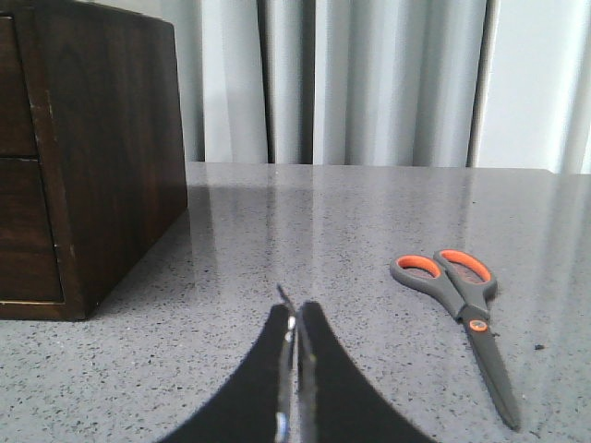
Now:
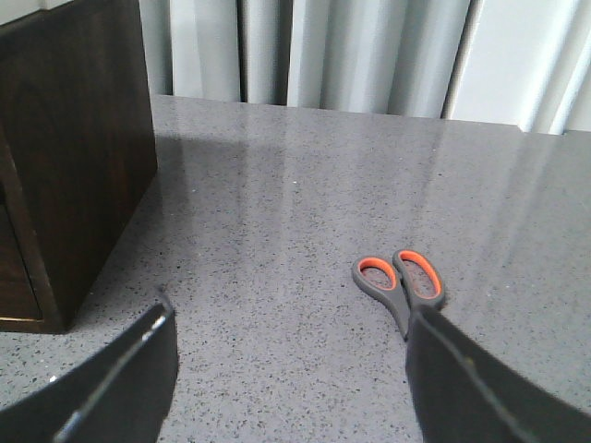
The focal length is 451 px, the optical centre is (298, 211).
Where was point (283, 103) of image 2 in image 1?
[310, 162]
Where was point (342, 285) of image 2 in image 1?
[380, 281]
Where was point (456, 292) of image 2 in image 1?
[509, 284]
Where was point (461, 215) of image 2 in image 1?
[502, 229]
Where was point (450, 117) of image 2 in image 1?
[476, 166]
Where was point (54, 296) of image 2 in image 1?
[78, 270]
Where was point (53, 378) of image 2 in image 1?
[68, 356]
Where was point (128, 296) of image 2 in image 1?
[154, 293]
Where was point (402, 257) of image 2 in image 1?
[443, 255]
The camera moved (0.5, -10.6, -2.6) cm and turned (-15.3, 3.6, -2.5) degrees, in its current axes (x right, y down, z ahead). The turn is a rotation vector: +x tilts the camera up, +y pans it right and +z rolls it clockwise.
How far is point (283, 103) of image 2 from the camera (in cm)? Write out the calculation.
Match in image 1: (310, 162)
Lens distortion: small
With the camera's turn undone = (310, 162) rotated by (15.3, -3.6, 2.5) degrees = (286, 33)
Disparity in y = 33 - 103 = -70 px
Pixels from centre = 33 - 211 = -178 px
Depth = (focal length × move down - pixels from centre × move ahead) / disparity = (451 × (-10.6) - (-178) × (-2.6)) / (-70) = (-4780.6 - 462.8) / (-70) = -5243.4 / (-70) = 74.9 cm
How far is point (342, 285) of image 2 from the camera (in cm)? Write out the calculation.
Match in image 1: (380, 281)
Lens distortion: small
With the camera's turn undone = (380, 281) rotated by (15.3, -3.6, 2.5) degrees = (350, 163)
Disparity in y = 163 - 285 = -122 px
Pixels from centre = 163 - 211 = -48 px
Depth = (focal length × move down - pixels from centre × move ahead) / disparity = (451 × (-10.6) - (-48) × (-2.6)) / (-122) = (-4780.6 - 124.8) / (-122) = -4905.4 / (-122) = 40.2 cm
